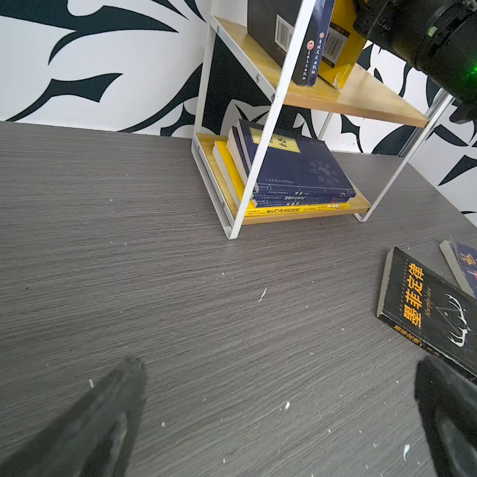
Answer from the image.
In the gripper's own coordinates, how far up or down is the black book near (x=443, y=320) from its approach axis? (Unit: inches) 9.6 inches down
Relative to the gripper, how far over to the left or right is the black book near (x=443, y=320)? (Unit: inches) 10.1 inches right
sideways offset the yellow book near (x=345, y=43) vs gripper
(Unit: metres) 0.081 metres right
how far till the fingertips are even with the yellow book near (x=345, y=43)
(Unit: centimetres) 31.2 centimetres
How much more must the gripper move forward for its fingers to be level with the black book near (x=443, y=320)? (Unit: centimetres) 25.3 centimetres
